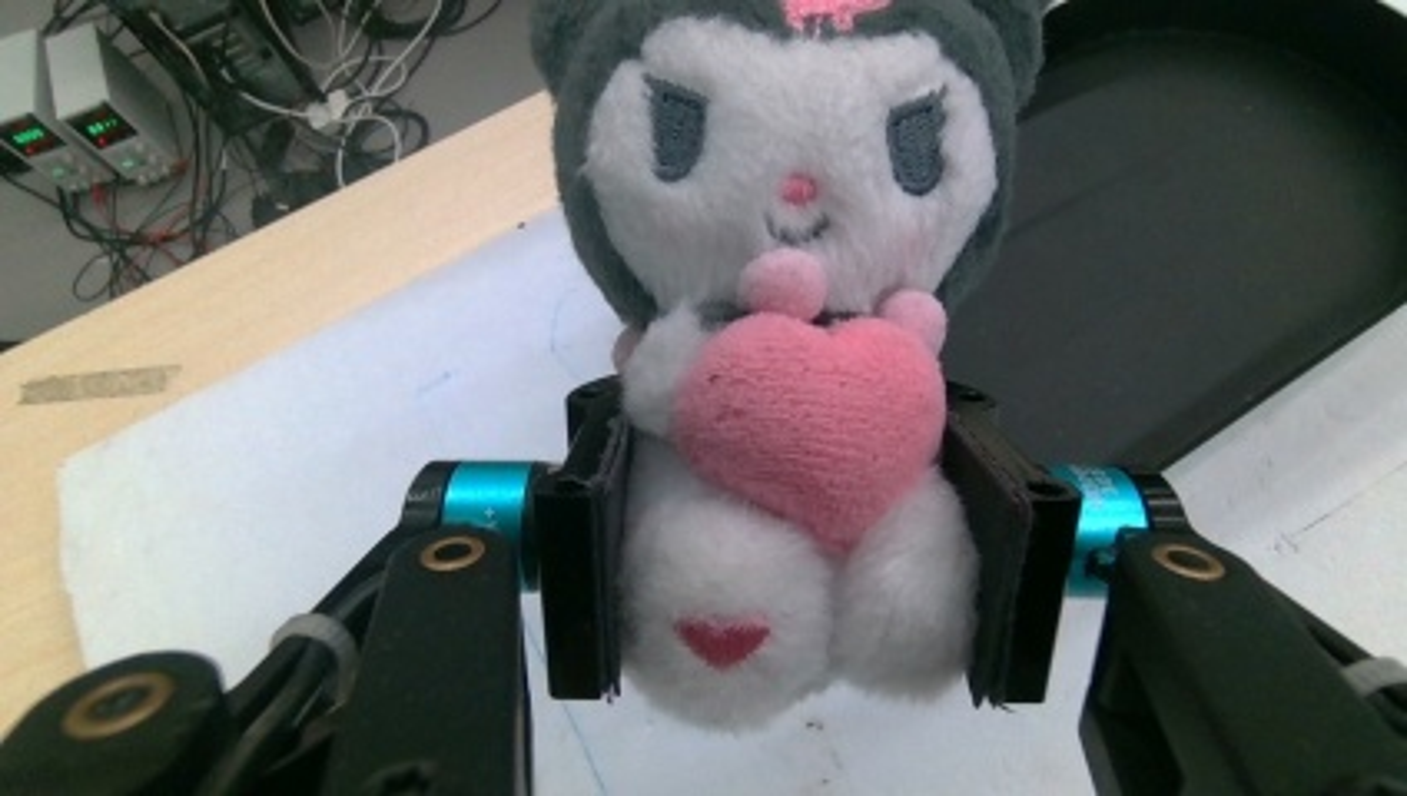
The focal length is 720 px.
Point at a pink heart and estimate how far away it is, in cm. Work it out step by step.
Pixel: (814, 406)
Edge pixels: (758, 506), (866, 320)
Size in the image = √((866 - 758)² + (506 - 320)²) = 215 px
Actual size ≈ 2.2 cm
Distance = focal length · actual size / size in the image = 720 · 2.2 / 215 = 7.4 cm
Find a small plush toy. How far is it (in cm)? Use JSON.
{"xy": [788, 127], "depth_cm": 6.8}
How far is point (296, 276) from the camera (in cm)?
31.2
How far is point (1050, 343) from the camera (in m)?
0.247
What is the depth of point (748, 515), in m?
0.076
